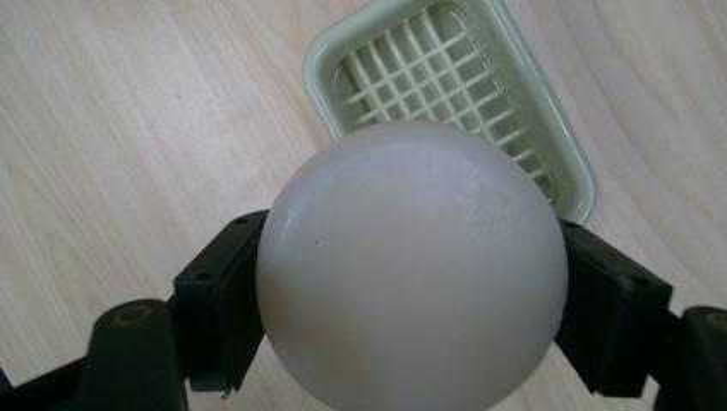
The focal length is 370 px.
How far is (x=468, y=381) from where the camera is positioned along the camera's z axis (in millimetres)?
74

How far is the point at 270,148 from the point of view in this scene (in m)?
0.190

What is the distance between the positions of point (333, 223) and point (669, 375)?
6.4cm

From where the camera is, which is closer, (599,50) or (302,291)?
(302,291)

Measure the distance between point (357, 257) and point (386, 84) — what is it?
0.114 metres

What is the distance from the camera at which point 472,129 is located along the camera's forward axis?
0.544 feet

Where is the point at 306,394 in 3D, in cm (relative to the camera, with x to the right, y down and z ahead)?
(-3.1, 10.2, 20.0)

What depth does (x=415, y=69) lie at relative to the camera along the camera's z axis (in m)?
0.163

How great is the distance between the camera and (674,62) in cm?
16.9

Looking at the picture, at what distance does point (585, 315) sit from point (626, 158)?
0.447 ft

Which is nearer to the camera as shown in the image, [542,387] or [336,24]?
[336,24]

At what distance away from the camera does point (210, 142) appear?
19.2 centimetres

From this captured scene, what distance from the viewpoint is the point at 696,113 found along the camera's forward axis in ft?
0.560

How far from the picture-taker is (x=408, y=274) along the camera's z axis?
0.072 metres

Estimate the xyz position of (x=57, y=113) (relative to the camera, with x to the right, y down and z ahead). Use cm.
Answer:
(-16.2, -4.8, 19.6)

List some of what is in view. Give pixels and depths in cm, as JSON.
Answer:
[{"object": "soap dish", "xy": [463, 59], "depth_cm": 16.0}, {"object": "round white ball", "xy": [412, 264], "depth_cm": 7.2}]

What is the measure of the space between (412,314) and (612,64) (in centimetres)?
16.9
